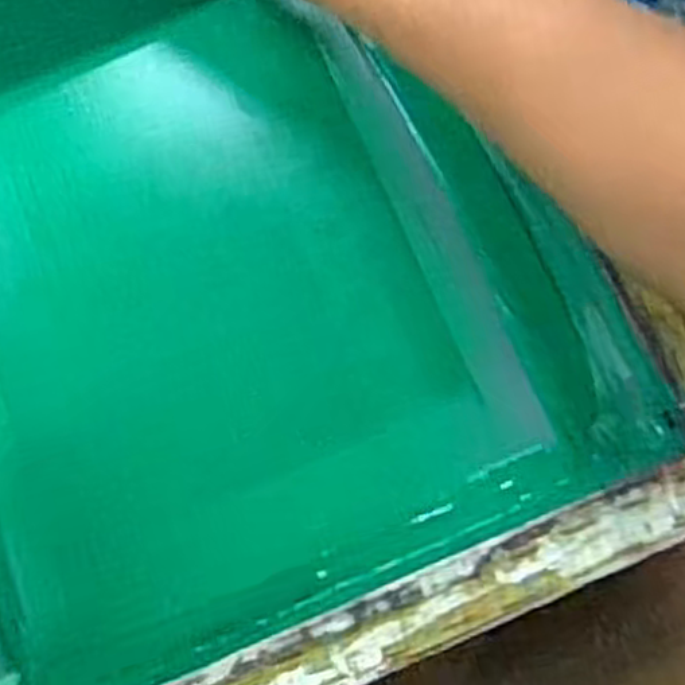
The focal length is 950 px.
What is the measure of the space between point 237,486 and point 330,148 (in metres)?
0.18

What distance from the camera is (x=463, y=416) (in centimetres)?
48.3

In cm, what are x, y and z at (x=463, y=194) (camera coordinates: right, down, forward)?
(6.2, -7.8, 49.3)

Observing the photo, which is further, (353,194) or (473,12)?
(353,194)

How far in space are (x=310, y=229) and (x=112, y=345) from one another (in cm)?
11.8

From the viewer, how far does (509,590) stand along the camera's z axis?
0.43m

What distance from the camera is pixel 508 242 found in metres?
0.49

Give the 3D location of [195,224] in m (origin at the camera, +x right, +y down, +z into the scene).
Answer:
(-0.078, -0.063, 0.495)

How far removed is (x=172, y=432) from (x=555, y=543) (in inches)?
7.12

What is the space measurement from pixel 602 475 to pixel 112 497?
0.760ft

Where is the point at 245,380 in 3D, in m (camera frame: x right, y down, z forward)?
(-0.050, 0.017, 0.484)

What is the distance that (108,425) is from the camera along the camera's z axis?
1.553 ft

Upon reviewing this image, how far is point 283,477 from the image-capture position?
0.48 meters

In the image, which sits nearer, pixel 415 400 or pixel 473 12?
pixel 473 12

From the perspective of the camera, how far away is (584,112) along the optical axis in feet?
1.16

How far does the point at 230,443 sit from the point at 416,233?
140 millimetres

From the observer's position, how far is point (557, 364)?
487mm

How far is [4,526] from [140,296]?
0.411ft

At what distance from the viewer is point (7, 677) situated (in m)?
0.45

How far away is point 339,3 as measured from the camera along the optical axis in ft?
1.32
